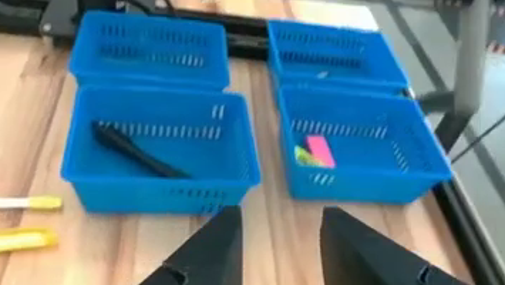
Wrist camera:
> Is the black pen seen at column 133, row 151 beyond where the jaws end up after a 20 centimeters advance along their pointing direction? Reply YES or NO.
YES
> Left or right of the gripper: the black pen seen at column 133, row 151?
left
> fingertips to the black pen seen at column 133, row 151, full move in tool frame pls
11.0 centimeters to the left, 9.5 centimeters down, 29.4 centimeters forward
